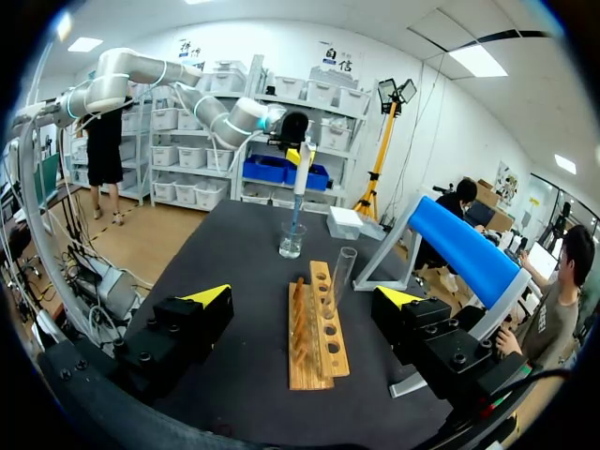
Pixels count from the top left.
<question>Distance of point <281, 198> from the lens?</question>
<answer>2.16 metres.</answer>
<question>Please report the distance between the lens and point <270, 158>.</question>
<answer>2.28 metres.</answer>
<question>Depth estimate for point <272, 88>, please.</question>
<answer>1.74 metres.</answer>
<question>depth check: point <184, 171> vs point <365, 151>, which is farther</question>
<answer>Point <365, 151>.</answer>
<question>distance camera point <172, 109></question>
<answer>1.47 metres.</answer>
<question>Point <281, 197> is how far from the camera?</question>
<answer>2.17 metres.</answer>
